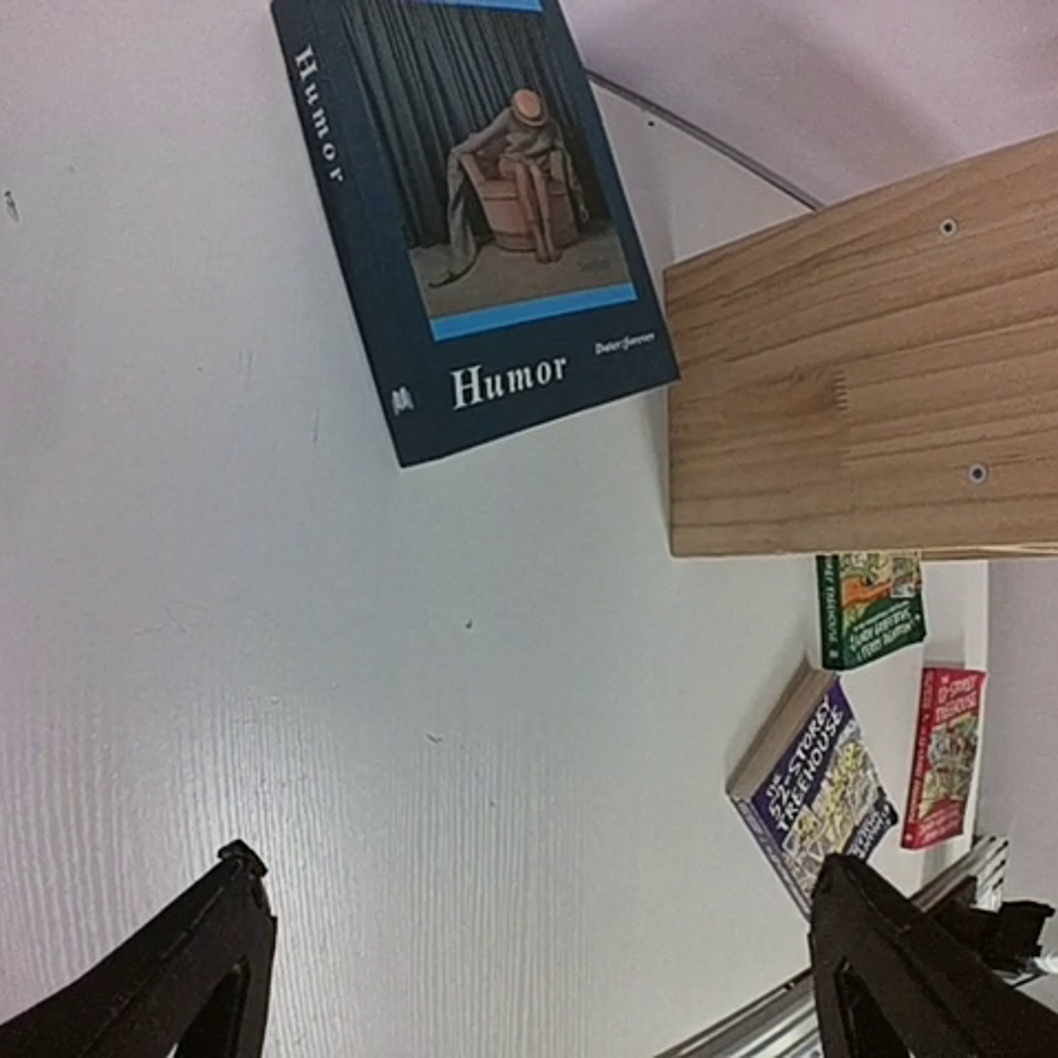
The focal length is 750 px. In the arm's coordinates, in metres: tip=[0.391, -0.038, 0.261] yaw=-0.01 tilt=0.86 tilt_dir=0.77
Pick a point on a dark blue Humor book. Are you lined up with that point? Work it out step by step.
Dark blue Humor book: pixel (508, 309)
Where the gripper would land, going straight down: (171, 697)
Gap right in the image ≈ 0.144 m
Gap up in the image ≈ 0.188 m
Image right, in the arm's axes = (cos(yaw), sin(yaw)) = (cos(-0.01), sin(-0.01)) = (1.000, -0.010)
Image up, in the arm's axes = (-sin(yaw), cos(yaw)) = (0.010, 1.000)
Move = gap right × image right + gap up × image up = 0.144 × (1.000, -0.010) + 0.188 × (0.010, 1.000) = (0.146, 0.187) m
Target = tip + move = (0.391, -0.038) + (0.146, 0.187) = (0.537, 0.149) m
Distance to move = √(0.146² + 0.187²) = 0.237 m
Lined up (within 0.02 m)? 0.237 ≥ 0.02, so no
